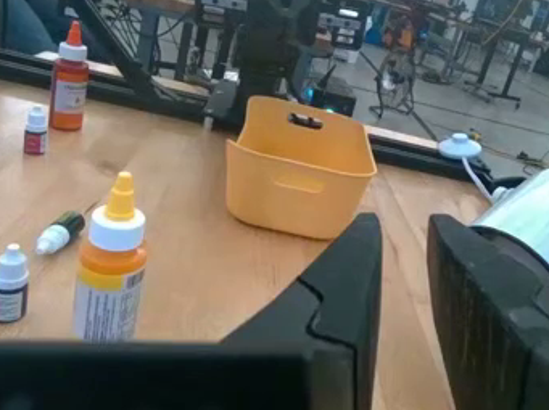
If the gripper moves 0.073m in the direction it points, is it still short of the cap at [10, 275], or not?
Answer: Yes.
Could you tell me the side and height adjustment to line the gripper up with the cap at [10, 275]? No need to be exact. Reply in plain English.
Answer: Aiming the tool tip at the cap at [10, 275] without moving forward requires 0.20m to the left and 0.11m down.
how far ahead along the gripper direction is the bottle at [107, 295]
No need to be exact. Reply in plain English.
Answer: Moving straight along its axis, the tool tip reaches the level of the bottle at [107, 295] after 0.13m.
Is the bottle at [107, 295] leftward or rightward of the gripper? Reply in plain English.
Answer: From the hand's current position, the bottle at [107, 295] is to the left.
Where does the bottle at [107, 295] lie vertically with respect to the gripper's line of approach, according to the wrist camera? No need to be exact. Reply in plain English.
Answer: Measured in the wrist cam image, the bottle at [107, 295]'s vertical distance from the end effector's aim line is 0.10m down.
